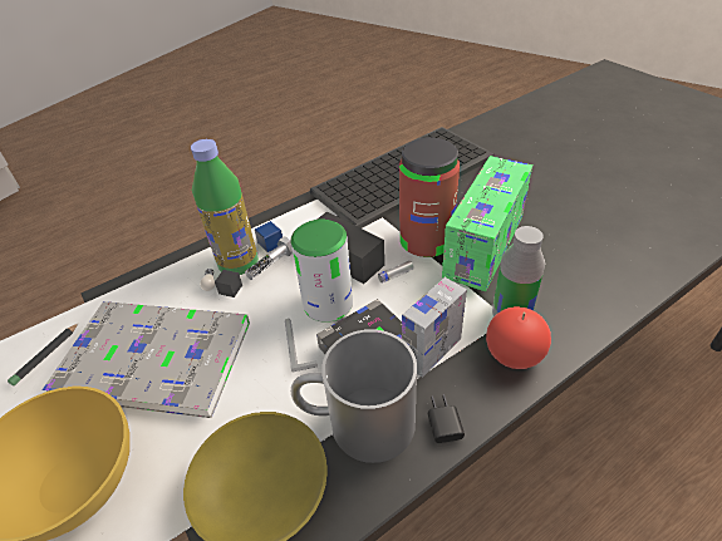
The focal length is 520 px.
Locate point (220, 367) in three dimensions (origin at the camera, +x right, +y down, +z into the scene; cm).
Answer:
(-16.4, 11.3, 60.4)

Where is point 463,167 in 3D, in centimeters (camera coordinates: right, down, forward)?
(17.4, -17.4, 87.9)

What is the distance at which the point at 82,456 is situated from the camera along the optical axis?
547mm

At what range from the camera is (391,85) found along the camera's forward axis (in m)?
2.53

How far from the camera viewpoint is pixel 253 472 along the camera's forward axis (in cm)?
52.5

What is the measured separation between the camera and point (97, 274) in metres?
1.67

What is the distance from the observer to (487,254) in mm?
646

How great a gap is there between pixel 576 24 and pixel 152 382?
264.7 cm

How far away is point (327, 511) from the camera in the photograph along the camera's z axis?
1.635 feet

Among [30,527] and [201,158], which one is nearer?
[30,527]

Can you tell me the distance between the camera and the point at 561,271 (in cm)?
71.1

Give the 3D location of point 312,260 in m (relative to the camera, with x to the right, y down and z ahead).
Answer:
(-0.056, -0.011, 0.588)

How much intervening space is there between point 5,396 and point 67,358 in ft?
0.26

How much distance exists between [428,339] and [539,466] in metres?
0.75

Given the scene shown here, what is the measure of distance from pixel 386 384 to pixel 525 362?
154 millimetres

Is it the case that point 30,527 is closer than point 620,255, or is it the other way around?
point 30,527

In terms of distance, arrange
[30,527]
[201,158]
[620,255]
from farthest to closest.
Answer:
1. [620,255]
2. [201,158]
3. [30,527]

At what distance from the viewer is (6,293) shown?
1.63m

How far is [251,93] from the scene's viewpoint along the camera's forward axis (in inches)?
100.82

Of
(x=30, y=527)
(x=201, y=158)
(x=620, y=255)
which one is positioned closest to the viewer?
(x=30, y=527)

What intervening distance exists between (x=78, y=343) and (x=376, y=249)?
15.51 inches

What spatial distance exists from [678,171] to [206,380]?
80.5 cm
